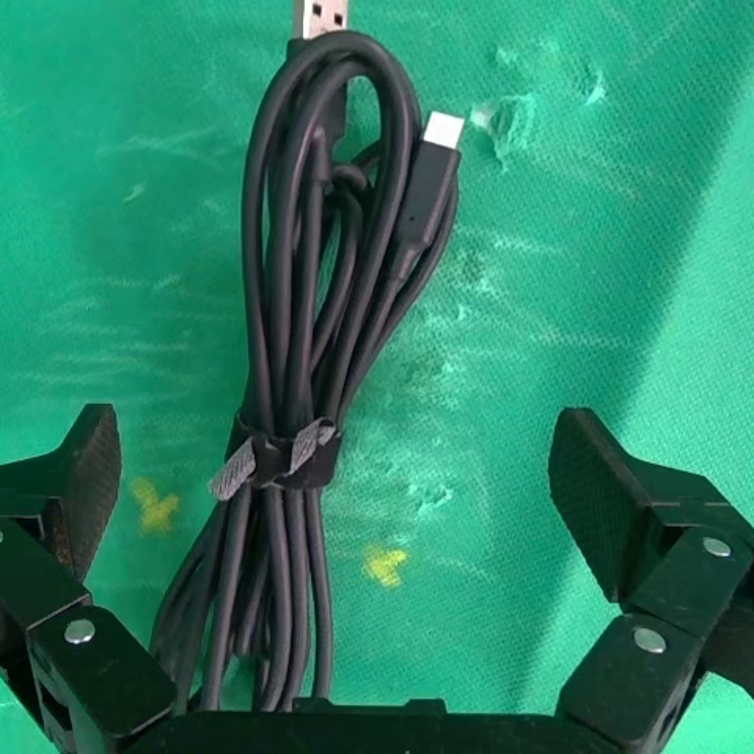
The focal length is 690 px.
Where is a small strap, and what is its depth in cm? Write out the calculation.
Position in the image: (270, 462)
Endpoints: (229, 458), (335, 460)
Apparent span = sqrt((335 - 229)^2 + (460 - 458)^2) = 106 px
Actual span: about 2.3 cm
Distance = focal length * actual span / apparent span = 690 * 2.3 / 106 = 15.0 cm
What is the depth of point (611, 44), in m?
0.153
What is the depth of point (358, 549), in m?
0.178
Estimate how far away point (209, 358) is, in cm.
16.7
